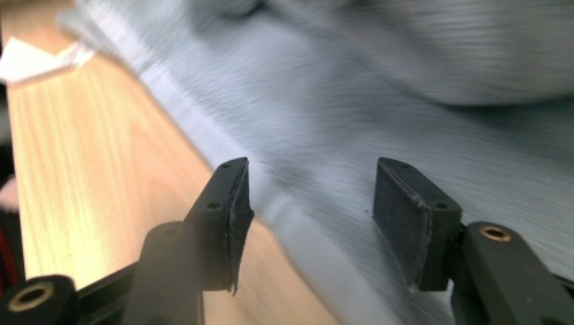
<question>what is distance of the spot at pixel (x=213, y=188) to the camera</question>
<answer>77 mm</answer>
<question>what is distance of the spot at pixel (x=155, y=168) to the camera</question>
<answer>149 mm</answer>
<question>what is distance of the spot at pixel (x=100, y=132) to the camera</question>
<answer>169 mm</answer>
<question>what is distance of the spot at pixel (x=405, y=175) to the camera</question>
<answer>83 mm</answer>
